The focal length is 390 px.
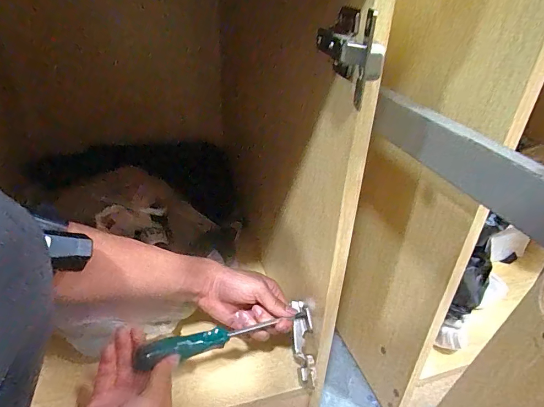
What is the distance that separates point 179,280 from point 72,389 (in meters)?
0.19

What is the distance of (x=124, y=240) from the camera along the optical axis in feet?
1.36

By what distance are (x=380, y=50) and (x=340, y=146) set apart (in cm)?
12.1

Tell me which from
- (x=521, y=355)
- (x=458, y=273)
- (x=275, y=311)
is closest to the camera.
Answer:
(x=521, y=355)

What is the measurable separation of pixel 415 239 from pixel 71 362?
0.45m

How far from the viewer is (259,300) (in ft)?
1.52

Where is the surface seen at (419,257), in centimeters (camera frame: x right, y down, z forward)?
(17.4, 6.3, 45.7)

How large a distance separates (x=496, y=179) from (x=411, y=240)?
20.3 centimetres

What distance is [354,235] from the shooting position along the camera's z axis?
59.5 centimetres

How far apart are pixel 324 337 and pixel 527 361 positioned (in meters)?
0.28

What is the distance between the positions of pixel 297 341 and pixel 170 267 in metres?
0.18

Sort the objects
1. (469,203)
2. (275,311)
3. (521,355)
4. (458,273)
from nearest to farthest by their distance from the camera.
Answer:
(521,355) → (469,203) → (458,273) → (275,311)

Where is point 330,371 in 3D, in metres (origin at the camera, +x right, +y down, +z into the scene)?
(0.094, 0.271, 0.625)

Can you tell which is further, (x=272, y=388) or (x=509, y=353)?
(x=272, y=388)

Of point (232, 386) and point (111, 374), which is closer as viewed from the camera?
point (111, 374)

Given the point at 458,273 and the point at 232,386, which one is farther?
the point at 232,386

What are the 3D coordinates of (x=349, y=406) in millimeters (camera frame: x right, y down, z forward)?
(115, 302, 578)

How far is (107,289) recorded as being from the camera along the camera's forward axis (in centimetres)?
40.4

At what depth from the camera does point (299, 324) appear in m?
0.48

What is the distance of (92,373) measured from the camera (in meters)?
0.48

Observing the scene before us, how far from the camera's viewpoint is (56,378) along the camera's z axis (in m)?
0.47

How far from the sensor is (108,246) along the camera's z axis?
39.5cm

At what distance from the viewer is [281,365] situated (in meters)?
0.51
